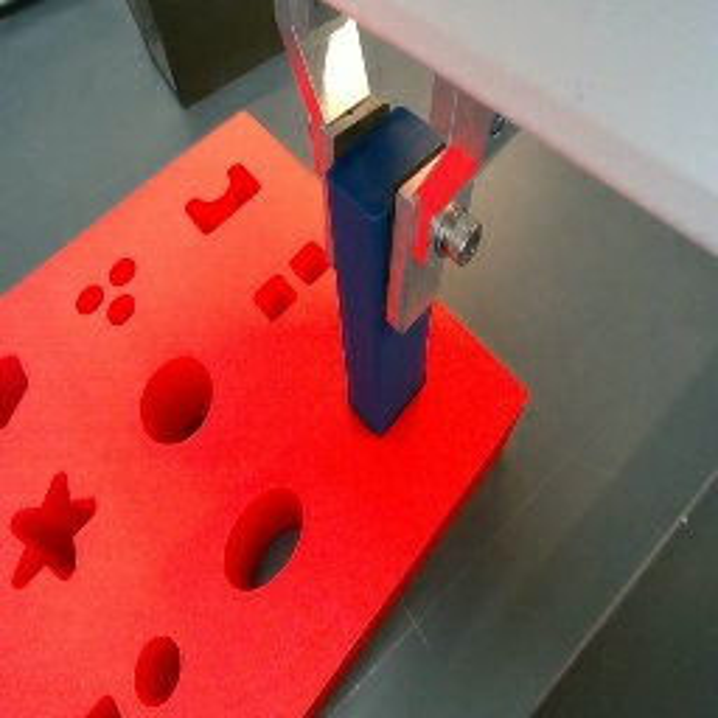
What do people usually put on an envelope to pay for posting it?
A postage stamp

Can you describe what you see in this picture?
A metal gripper holds a blue rectangular block upright at a red board with variously shaped holes, which rests on a grey surface.

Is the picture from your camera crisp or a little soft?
A little soft

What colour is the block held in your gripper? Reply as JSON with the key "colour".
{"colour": "blue"}

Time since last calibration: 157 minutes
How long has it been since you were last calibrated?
157 minutes

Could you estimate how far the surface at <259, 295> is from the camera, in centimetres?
About 23.6 cm.

